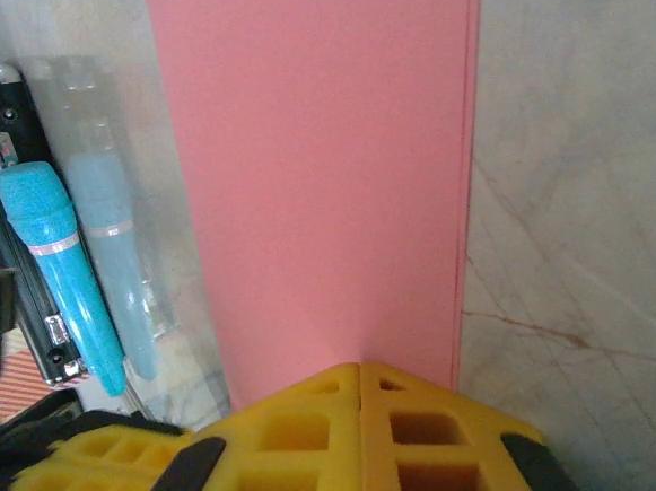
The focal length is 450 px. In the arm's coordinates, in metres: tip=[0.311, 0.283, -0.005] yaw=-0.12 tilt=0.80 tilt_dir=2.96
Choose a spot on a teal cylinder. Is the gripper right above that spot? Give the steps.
Teal cylinder: pixel (58, 254)
Spot straight below the gripper: (363, 389)
Offset right in the image ~ -0.337 m
Offset up in the image ~ -0.090 m, after correcting for the viewing angle (in raw pixels, the point is above the landing spot)
Image right, in the arm's axes = (cos(yaw), sin(yaw)) = (cos(-0.12), sin(-0.12)) = (0.993, -0.120)
Image up, in the arm's axes = (-sin(yaw), cos(yaw)) = (0.120, 0.993)
Move = offset right * image right + offset up * image up = -0.337 * (0.993, -0.120) + (-0.090) * (0.120, 0.993) = (-0.345, -0.049) m
Goal = tip + move = (0.311, 0.283) + (-0.345, -0.049) = (-0.034, 0.234) m
Length of the move = sqrt((-0.345)**2 + (-0.049)**2) = 0.348 m
Lined up (within 0.02 m)? 0.348 >= 0.02, so no
